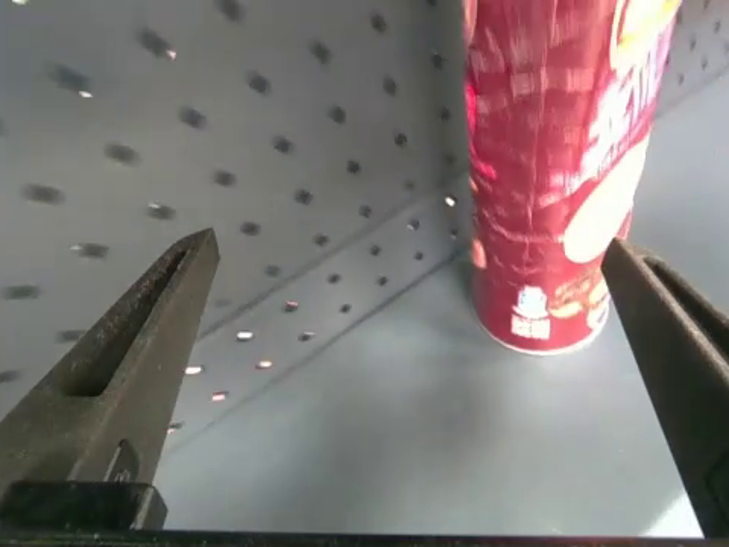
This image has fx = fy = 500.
Q1. How far off is the surface at (x=353, y=338) from the surface at (x=426, y=272)?
[a] 31 mm [b] 97 mm [c] 55 mm
A1. c

Q2. How far off is the surface at (x=646, y=508) from the surface at (x=474, y=183)?
[a] 142 mm [b] 98 mm [c] 205 mm
A2. a

Q3. How far off is the surface at (x=374, y=392) from the surface at (x=224, y=280)?
[a] 15 mm [b] 92 mm [c] 50 mm [d] 28 mm
A3. b

Q4. From the camera, how far is the surface at (x=224, y=280)?
[a] 133 mm [b] 87 mm [c] 308 mm [d] 202 mm
A4. d

